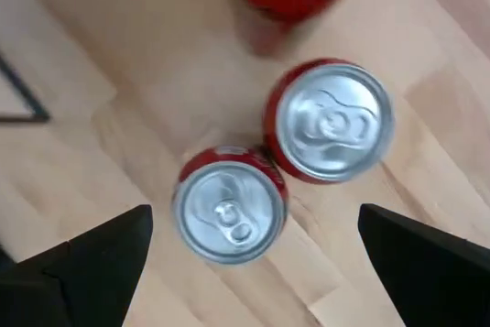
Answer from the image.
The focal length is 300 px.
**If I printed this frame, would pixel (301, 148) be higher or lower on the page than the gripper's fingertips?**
Pixel (301, 148) is higher in the frame.

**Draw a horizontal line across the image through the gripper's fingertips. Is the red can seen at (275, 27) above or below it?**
The red can seen at (275, 27) appears above the gripper's fingertips in the image.

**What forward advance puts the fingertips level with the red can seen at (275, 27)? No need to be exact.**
Approximately 179 millimetres.

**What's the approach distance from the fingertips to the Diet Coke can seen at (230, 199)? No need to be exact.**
35 millimetres along the approach axis.

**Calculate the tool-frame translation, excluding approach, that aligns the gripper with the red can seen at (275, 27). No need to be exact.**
Go 27 millimetres right and 75 millimetres up.

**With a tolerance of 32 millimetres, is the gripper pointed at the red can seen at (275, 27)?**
no

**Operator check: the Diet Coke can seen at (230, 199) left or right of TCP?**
Left, I think.

